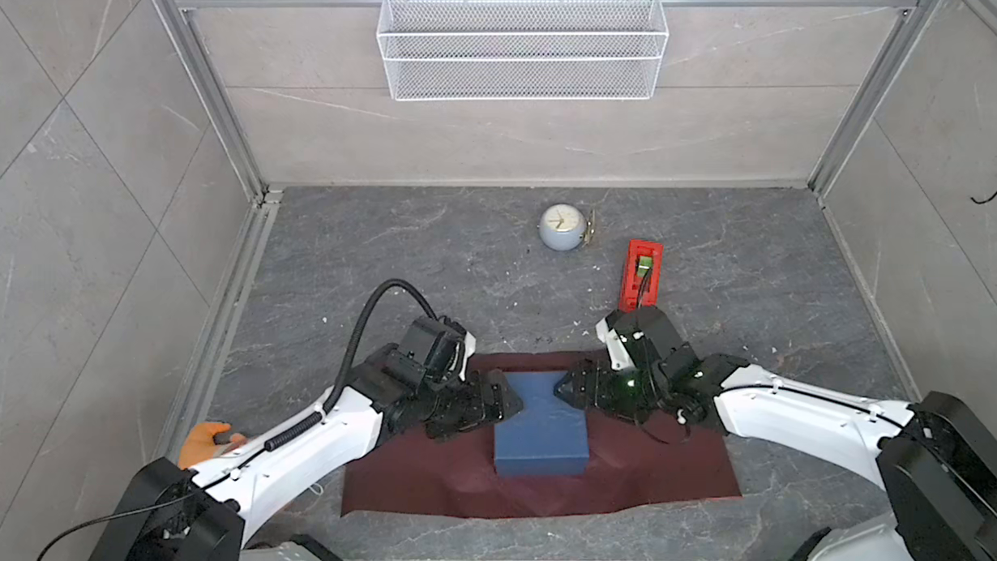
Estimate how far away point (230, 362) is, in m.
0.98
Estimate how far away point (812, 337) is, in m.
1.01
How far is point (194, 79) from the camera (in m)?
1.03
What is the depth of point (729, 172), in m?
1.25
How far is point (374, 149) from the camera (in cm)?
118.9
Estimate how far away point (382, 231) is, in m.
1.16
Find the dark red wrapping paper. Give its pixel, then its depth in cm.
(575, 364), 79.9 cm
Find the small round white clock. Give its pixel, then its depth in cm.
(562, 226), 111.0 cm
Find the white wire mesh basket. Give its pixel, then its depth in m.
(422, 55), 0.952 m
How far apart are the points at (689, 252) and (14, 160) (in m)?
1.02
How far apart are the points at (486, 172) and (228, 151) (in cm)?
50.9
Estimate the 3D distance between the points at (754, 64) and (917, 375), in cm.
60.3
